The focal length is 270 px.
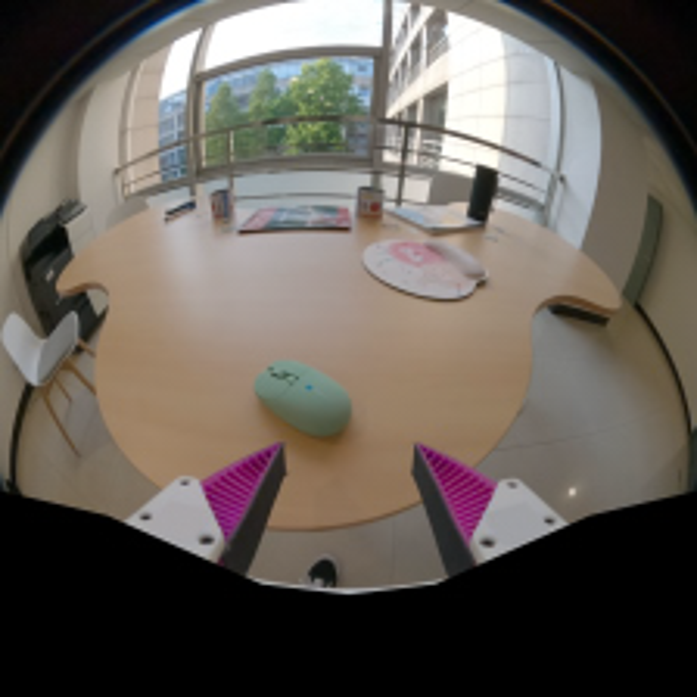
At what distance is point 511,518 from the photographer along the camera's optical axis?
2.72 inches

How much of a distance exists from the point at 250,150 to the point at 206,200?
1.15 m

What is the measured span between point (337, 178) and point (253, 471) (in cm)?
211.2

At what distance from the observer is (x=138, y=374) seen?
269 millimetres

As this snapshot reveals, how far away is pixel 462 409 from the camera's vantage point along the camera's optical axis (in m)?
0.27

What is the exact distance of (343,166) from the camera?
5.551 feet

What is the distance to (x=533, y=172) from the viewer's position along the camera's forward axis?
1489 millimetres

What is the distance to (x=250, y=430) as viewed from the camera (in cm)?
23.7

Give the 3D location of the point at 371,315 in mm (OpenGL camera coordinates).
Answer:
(31, 43, -369)

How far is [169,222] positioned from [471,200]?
105.0cm

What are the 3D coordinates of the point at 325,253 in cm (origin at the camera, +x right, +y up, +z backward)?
(-4.6, 18.0, -50.1)

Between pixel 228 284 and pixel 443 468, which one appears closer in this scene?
pixel 443 468

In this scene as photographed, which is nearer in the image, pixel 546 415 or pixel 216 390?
pixel 216 390

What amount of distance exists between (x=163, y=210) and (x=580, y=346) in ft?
9.06

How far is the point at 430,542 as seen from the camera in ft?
2.40

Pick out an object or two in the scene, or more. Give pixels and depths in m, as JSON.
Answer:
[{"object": "wooden tabletop", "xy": [188, 328], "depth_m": 0.335}]

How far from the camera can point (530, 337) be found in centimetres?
35.8

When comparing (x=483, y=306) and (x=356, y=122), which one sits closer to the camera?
(x=483, y=306)
